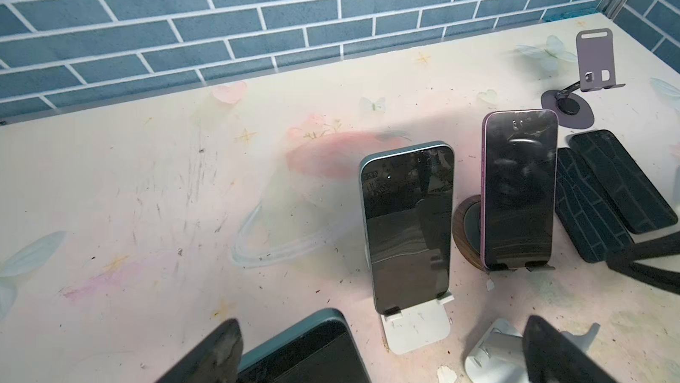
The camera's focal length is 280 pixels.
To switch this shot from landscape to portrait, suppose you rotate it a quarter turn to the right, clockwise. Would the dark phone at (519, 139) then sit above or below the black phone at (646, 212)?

Above.

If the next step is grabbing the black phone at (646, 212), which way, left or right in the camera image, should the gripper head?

Right.

